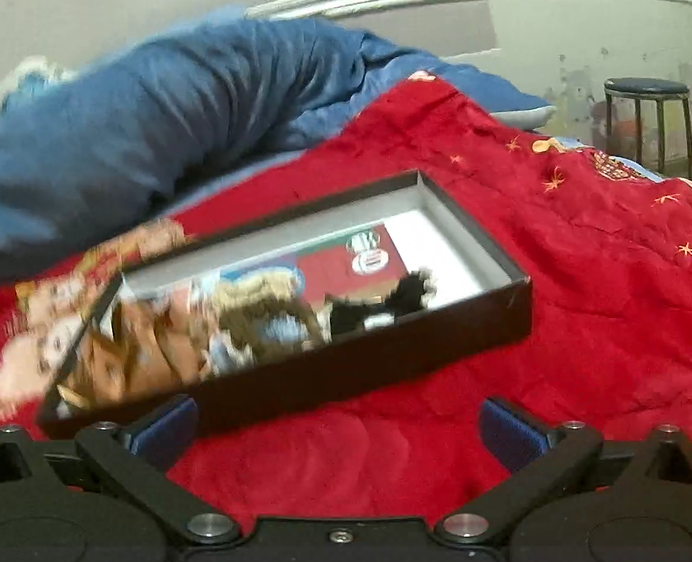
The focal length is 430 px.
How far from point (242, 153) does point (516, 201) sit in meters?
0.567

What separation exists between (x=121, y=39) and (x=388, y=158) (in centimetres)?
94.1

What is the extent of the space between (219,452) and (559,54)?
152.0 centimetres

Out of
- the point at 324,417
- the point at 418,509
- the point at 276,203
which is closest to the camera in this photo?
the point at 418,509

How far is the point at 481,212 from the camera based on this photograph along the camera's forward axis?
0.376m

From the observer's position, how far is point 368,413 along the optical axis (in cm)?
22.2

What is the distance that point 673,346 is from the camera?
0.180 metres

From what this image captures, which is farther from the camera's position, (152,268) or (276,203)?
(276,203)

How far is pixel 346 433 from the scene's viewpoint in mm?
213

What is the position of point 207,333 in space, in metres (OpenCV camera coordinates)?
(-0.090, 0.034, 0.271)

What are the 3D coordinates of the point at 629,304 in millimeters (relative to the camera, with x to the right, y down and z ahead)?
(176, 13, 229)

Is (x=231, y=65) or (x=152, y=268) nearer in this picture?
(x=152, y=268)

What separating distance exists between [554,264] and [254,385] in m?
0.213

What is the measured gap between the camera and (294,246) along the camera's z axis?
0.396m

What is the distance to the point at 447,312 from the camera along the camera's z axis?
21.4cm

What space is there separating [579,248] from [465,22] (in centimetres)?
114.2

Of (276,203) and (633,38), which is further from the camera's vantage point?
(633,38)

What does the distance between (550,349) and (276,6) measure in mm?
1167

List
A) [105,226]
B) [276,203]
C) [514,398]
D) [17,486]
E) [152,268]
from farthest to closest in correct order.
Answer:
[105,226], [276,203], [152,268], [514,398], [17,486]

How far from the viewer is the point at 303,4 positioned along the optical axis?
40.36 inches

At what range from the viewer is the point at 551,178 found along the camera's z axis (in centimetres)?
39.5

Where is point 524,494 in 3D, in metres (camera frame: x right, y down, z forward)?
(0.030, 0.035, 0.062)

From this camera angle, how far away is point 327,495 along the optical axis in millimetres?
183
